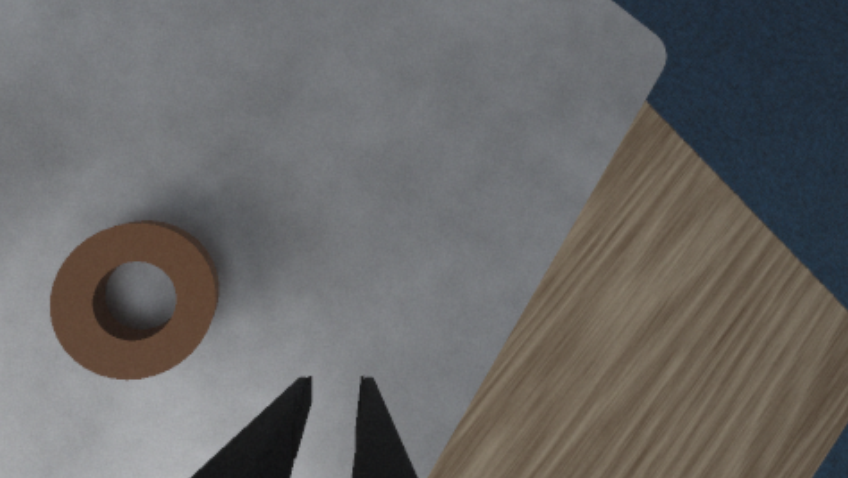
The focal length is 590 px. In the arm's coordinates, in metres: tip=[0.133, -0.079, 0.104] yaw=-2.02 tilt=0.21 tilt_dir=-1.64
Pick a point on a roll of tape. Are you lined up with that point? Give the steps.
Roll of tape: at (97, 324)
Where the gripper would land: (307, 304)
Gap right in the image ~ -0.085 m
Gap up in the image ~ -0.001 m
Image right, in the arm's axes = (cos(yaw), sin(yaw)) = (cos(-2.02), sin(-2.02)) = (-0.434, -0.901)
Image up, in the arm's axes = (-sin(yaw), cos(yaw)) = (0.901, -0.434)
Move = gap right * image right + gap up * image up = -0.085 * (-0.434, -0.901) + (-0.001) * (0.901, -0.434) = (0.036, 0.077) m
New position = tip + move = (0.133, -0.079) + (0.036, 0.077) = (0.169, -0.002) m
Distance to move = sqrt(0.036**2 + 0.077**2) = 0.085 m
Lined up (within 0.02 m)? 0.085 >= 0.02, so no
